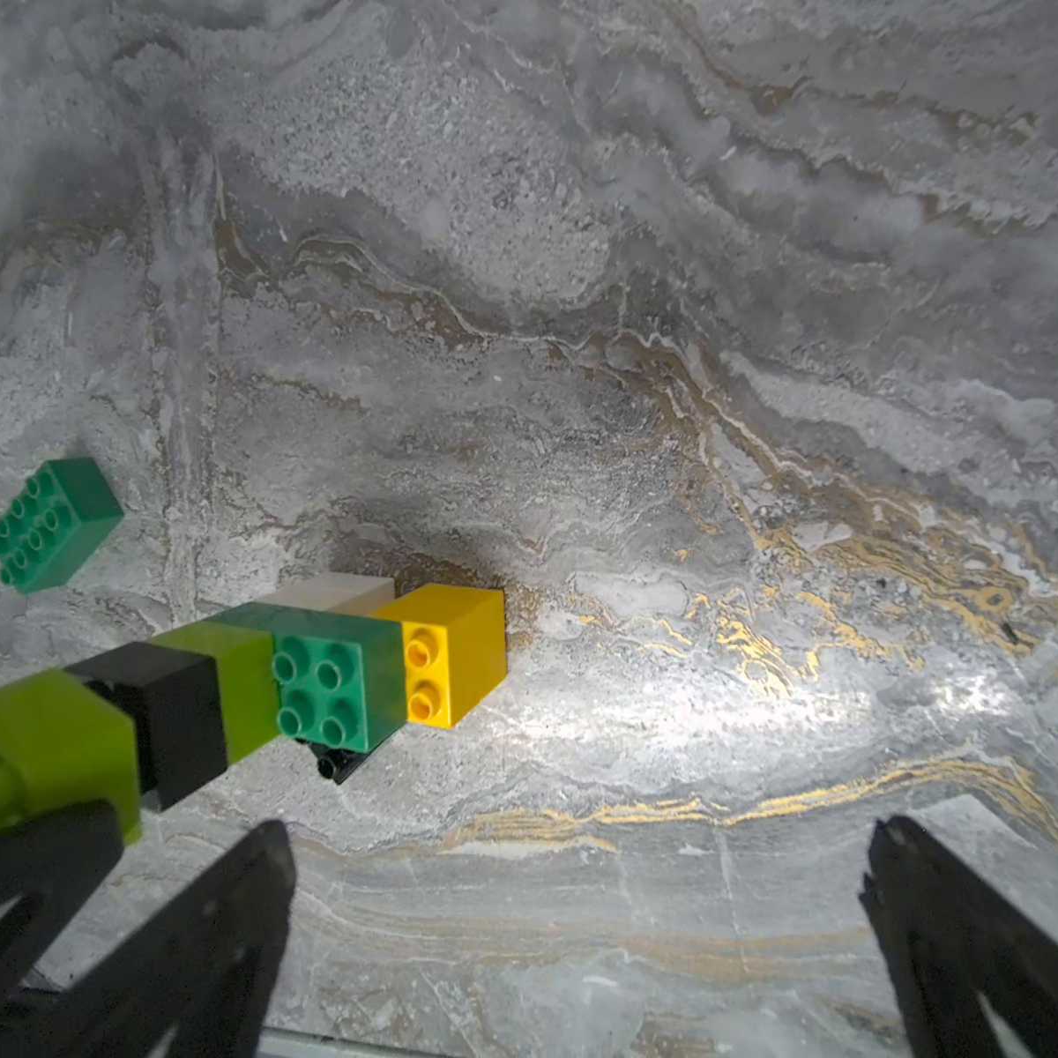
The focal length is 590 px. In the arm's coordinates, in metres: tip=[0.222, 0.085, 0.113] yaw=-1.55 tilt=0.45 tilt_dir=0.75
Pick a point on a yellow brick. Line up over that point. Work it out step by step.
Yellow brick: pixel (450, 619)
Spot straight below the gripper: (695, 638)
Offset right in the image: about -0.073 m
Offset up in the image: about 0.008 m
Image right, in the arm's axes = (cos(yaw), sin(yaw)) = (cos(-1.55), sin(-1.55)) = (0.021, -1.000)
Image up, in the arm's axes = (-sin(yaw), cos(yaw)) = (1.000, 0.021)
Move = offset right * image right + offset up * image up = -0.073 * (0.021, -1.000) + 0.008 * (1.000, 0.021) = (0.006, 0.073) m
New position = tip + move = (0.222, 0.085) + (0.006, 0.073) = (0.228, 0.158) m
Distance to move = sqrt(0.006^2 + 0.073^2) = 0.073 m
Lined up before moving (within 0.02 m)? 0.073 >= 0.02, so no
